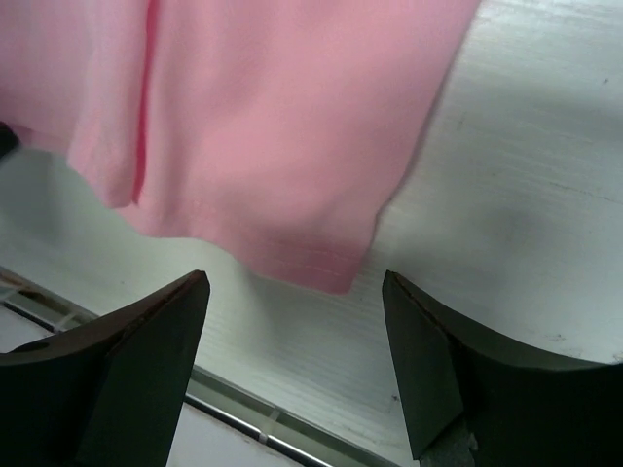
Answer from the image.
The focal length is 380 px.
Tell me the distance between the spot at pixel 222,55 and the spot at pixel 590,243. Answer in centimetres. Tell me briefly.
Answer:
They're about 13.7 centimeters apart.
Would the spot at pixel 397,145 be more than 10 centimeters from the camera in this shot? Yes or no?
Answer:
Yes
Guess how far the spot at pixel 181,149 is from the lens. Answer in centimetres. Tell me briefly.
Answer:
I'd estimate 15.9 centimeters.
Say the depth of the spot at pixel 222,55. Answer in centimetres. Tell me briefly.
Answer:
Roughly 13.5 centimeters from the viewpoint.
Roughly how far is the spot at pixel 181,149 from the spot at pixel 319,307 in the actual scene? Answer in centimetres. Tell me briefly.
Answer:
The distance is about 8.9 centimeters.
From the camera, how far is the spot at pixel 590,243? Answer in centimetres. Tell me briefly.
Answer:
Its depth is about 11.7 centimeters.
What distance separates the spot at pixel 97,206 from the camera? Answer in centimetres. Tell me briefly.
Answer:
Roughly 19.3 centimeters.
